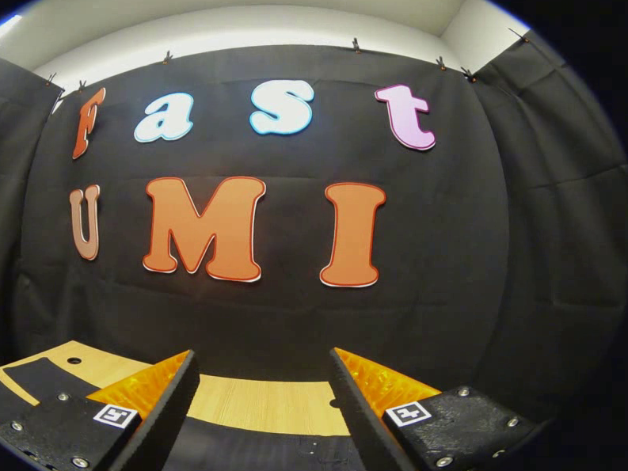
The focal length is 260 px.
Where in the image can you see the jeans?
(257, 465)

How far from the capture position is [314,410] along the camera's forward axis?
52.2 centimetres

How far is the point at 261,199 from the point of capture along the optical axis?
2.064 feet

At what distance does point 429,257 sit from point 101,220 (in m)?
1.007

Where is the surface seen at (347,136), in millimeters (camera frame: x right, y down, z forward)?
(102, -302, 644)

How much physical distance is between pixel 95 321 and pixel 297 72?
1.186 metres

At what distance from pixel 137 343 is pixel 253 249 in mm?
549

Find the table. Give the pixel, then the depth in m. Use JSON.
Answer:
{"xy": [265, 406], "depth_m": 0.520}

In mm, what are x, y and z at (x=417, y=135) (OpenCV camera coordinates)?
(323, -329, 662)

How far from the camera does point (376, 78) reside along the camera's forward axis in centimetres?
65.8

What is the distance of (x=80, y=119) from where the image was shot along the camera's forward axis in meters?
0.589

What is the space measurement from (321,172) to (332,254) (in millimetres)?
240

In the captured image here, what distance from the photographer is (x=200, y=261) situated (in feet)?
2.038

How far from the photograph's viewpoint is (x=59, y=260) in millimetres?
588

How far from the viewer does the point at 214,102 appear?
2.041 feet

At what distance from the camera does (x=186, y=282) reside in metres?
0.621
